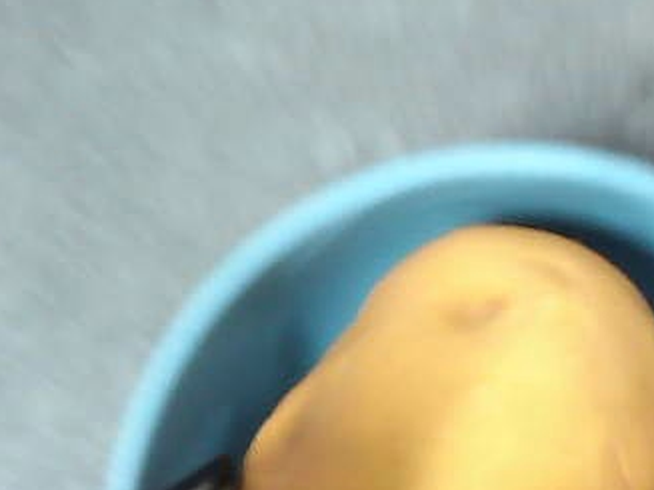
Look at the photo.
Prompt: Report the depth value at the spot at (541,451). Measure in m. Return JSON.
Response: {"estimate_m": 0.103}

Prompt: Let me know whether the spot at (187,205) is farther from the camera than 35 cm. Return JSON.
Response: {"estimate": false}

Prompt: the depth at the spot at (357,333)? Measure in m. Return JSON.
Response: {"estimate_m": 0.124}

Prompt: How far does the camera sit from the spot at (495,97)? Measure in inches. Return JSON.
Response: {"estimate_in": 7.5}

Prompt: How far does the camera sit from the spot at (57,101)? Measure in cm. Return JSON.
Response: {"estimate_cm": 21.8}

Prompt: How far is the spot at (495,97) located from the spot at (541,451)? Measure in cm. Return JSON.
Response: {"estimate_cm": 10.5}

